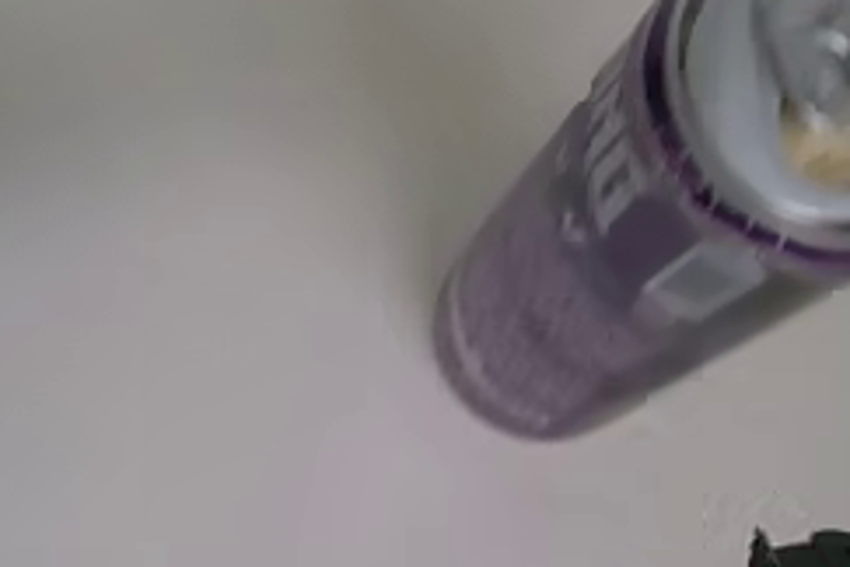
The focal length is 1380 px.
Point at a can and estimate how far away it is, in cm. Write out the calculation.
Pixel: (596, 285)
Opposite edges: (589, 92), (823, 293)
Apparent size = √((823 − 589)² + (293 − 92)²) = 308 px
True size ≈ 5.1 cm
Depth = focal length × true size / apparent size = 1380 × 5.1 / 308 = 22.9 cm
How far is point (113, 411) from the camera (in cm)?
33.5
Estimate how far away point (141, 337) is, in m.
0.339
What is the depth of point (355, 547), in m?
0.341
